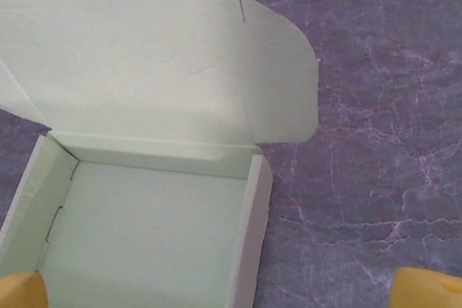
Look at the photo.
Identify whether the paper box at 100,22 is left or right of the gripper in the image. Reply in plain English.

To grasp the paper box at 100,22, the jaws have to slide left.

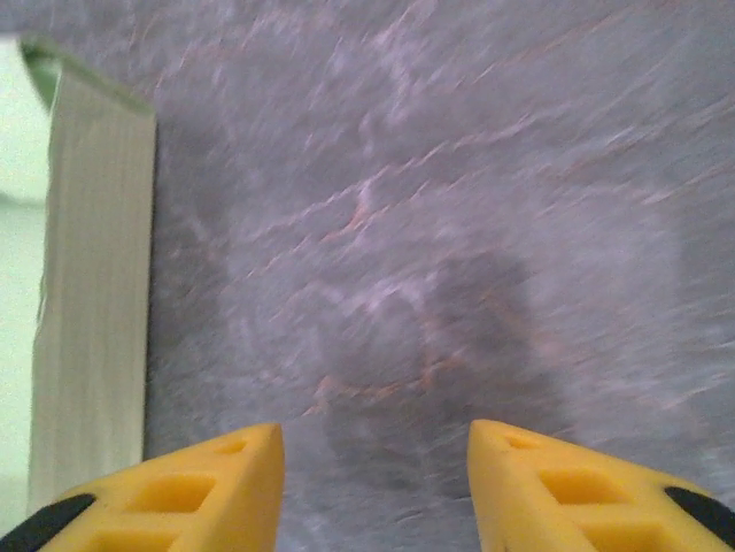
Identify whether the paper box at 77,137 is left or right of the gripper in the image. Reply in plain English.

To grasp the paper box at 77,137, the jaws have to slide left.

